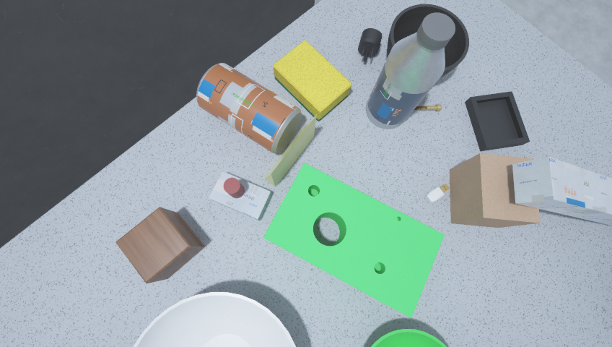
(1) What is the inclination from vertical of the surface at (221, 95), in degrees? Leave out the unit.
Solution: 63
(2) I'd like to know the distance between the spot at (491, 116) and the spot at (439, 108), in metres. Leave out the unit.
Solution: 0.076
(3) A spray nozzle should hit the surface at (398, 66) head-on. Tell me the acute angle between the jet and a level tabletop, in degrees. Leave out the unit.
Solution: 27
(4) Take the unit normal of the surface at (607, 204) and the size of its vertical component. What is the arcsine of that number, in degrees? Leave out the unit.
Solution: 67
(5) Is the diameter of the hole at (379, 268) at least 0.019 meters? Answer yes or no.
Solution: No
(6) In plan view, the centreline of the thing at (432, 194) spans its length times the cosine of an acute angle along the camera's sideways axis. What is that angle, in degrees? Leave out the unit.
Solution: 33
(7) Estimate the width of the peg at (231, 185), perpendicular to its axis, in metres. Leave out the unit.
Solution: 0.019
